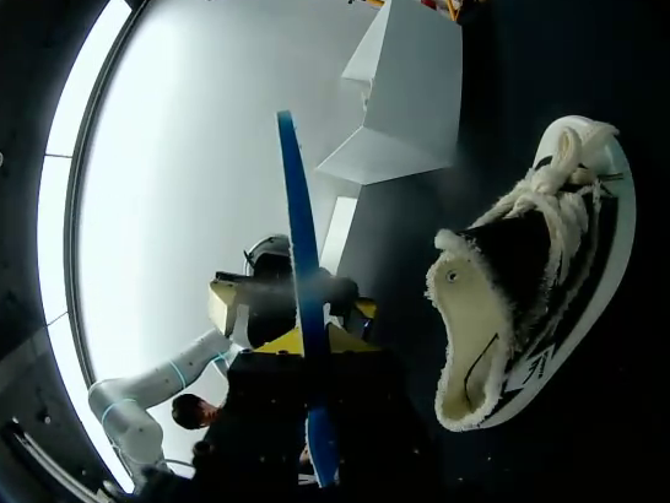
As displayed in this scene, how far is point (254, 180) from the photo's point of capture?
1439 millimetres

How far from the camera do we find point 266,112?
1.335m

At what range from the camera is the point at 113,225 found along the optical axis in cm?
128.3

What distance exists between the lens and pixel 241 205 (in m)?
1.459

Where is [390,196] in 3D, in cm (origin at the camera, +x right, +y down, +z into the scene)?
(11.2, -10.8, 50.1)

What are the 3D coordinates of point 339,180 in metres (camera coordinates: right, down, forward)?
(0.028, -0.433, 1.551)

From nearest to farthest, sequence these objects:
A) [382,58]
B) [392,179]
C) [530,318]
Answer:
[530,318] < [382,58] < [392,179]

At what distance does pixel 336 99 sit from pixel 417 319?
0.577 meters

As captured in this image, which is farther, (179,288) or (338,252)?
(179,288)

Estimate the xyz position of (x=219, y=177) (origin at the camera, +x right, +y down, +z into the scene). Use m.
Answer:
(-0.690, -0.438, 1.387)

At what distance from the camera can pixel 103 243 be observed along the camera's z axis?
1.284 m

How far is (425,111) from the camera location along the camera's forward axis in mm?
294

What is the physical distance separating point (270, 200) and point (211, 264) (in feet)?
1.823

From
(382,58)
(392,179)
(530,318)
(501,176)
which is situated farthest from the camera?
(392,179)

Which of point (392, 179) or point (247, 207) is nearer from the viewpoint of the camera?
point (392, 179)

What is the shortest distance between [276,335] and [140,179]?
5.424 ft

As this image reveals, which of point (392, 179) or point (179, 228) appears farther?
point (179, 228)

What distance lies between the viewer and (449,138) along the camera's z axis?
1.016ft

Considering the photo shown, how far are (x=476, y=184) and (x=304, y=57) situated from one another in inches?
60.33

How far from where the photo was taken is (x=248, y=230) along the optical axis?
1.505 metres

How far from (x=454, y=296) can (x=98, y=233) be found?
6.789 feet

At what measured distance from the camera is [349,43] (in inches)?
49.79

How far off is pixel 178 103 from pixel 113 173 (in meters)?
0.666
